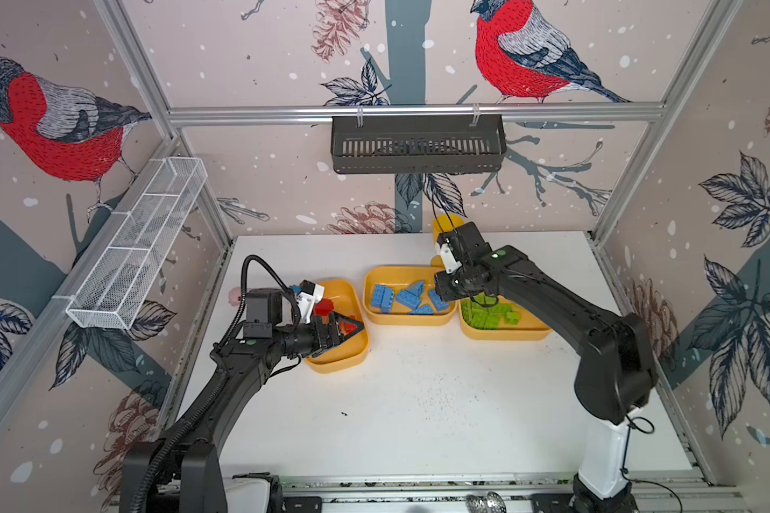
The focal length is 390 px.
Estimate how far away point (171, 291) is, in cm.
101.8
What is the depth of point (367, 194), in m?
1.19
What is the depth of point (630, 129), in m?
1.02
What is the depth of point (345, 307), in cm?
105.9
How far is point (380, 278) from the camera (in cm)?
109.2
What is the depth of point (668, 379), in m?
0.98
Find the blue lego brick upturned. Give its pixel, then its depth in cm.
(382, 295), 106.8 cm
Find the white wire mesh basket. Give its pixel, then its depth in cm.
(153, 211), 87.2 cm
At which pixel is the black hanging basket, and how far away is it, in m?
(475, 143), 0.979 m
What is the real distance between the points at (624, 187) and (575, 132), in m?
0.24
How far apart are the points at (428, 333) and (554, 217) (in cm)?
58.3
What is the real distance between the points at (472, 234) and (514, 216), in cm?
58.4
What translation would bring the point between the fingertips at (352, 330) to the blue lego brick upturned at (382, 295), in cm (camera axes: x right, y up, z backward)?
5.7, 5.9, -24.6
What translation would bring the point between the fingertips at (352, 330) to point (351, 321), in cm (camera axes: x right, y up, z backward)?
0.3, 2.7, 5.2
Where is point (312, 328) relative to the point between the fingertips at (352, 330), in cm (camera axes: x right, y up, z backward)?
-6.8, 1.7, 7.6
